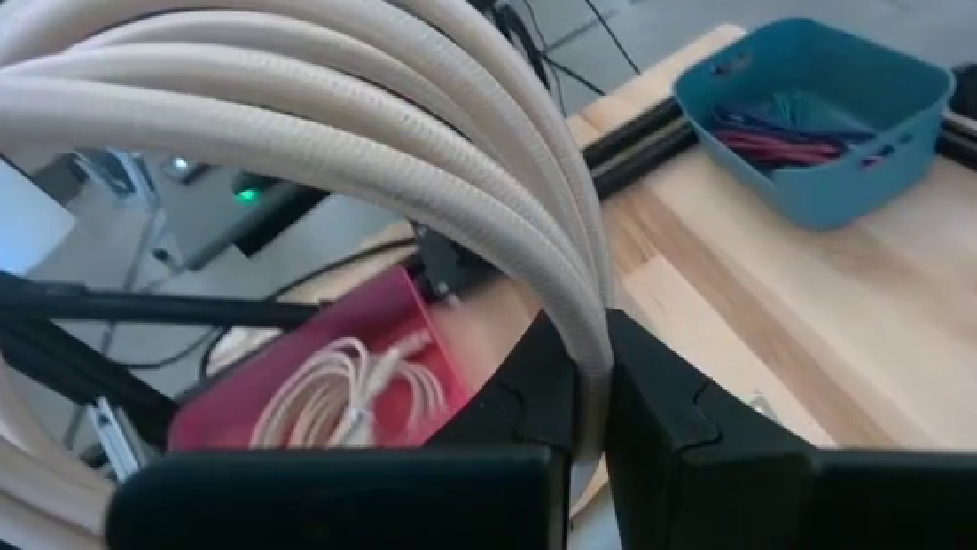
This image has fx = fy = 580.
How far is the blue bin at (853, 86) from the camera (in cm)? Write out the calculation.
True span ≈ 22.7 cm
Opposite edges: (682, 76), (926, 167)
Span in the image = √((926 - 682)² + (167 - 76)²) = 260 px
Distance from the camera = focal length × true span / span in the image = 580 × 22.7 / 260 = 50.6 cm
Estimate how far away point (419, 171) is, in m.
0.07
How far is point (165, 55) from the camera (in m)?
0.07
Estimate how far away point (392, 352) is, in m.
0.53
